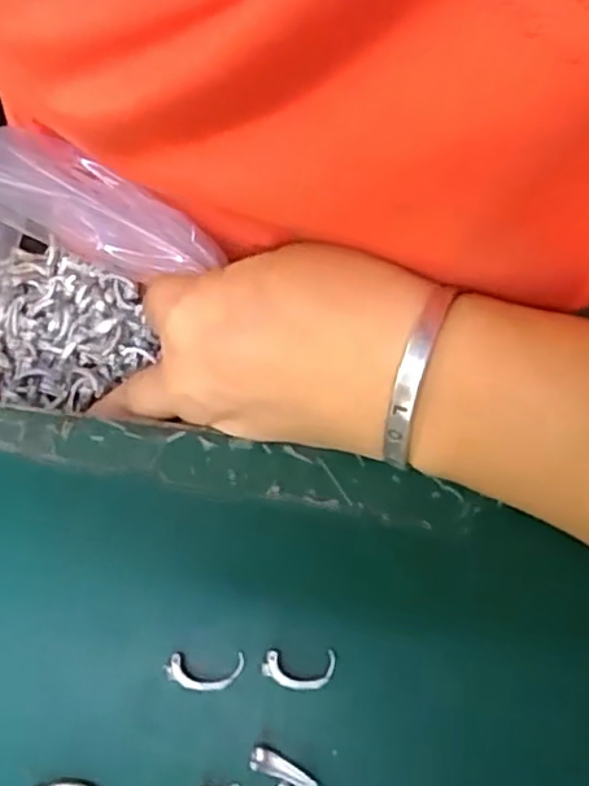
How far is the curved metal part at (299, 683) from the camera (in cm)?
22.3
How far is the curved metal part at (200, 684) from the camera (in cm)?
22.5
